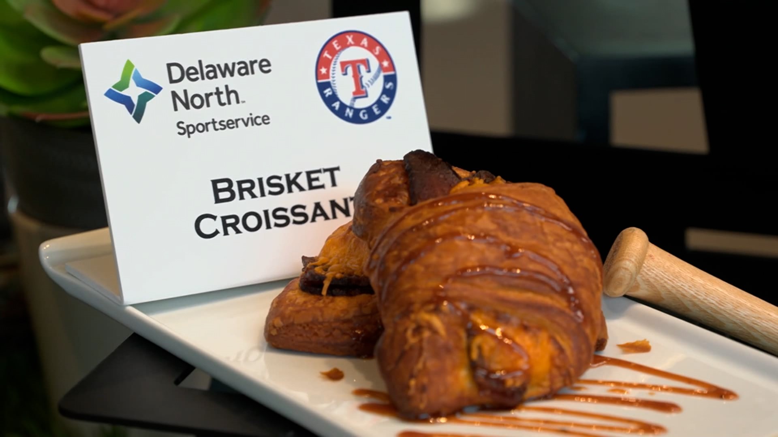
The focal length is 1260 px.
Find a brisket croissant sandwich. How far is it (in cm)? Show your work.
Position in the image: (471, 286)
Opposite edges: (362, 181), (572, 382)
Apparent size = sqrt((572 - 362)**2 + (382 - 181)**2) = 291 px
Actual size ~ 12.5 cm
Depth = focal length * actual size / apparent size = 1260 * 12.5 / 291 = 54.1 cm
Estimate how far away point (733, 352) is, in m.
0.588
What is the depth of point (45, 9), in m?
0.767
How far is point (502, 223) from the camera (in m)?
0.549
